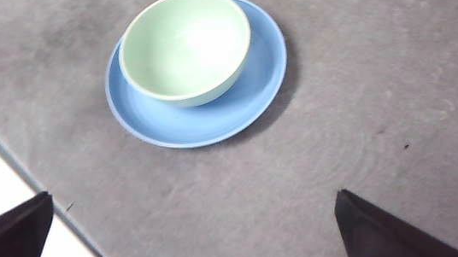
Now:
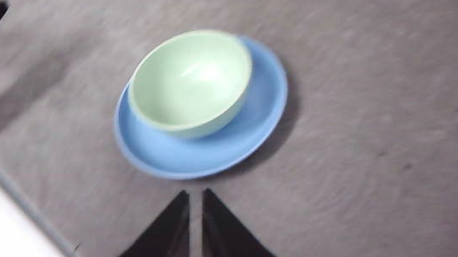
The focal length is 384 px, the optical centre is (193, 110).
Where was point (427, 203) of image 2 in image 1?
[421, 183]
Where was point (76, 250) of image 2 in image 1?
[68, 211]
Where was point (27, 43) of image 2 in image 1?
out of view
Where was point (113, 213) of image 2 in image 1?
[104, 179]
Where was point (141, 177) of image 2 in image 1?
[133, 143]
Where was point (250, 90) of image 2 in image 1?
[248, 56]
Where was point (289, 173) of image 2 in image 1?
[284, 146]
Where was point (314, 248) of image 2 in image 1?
[305, 223]
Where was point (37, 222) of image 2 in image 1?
[26, 184]
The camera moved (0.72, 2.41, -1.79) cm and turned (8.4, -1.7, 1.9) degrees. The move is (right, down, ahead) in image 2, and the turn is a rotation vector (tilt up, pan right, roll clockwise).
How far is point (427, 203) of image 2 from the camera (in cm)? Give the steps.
Same point in image 1: (421, 183)
Lens distortion: small
Corrected for the turn = (421, 183) rotated by (-8.4, 1.7, -1.9) degrees = (449, 237)
Parallax in y = 237 - 203 = 34 px
Pixels from centre = 237 - 110 = 127 px
Depth = (focal length · move down - pixels from centre · move ahead) / parallax = (384 · 2.41 - 127 · (-1.79)) / 34 = (925.44 - (-227.33)) / 34 = 1152.77 / 34 = 33.9 cm
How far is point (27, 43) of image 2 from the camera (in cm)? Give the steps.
Same point in image 1: out of view, so can't triangulate
Estimated depth ≈ 63.3 cm
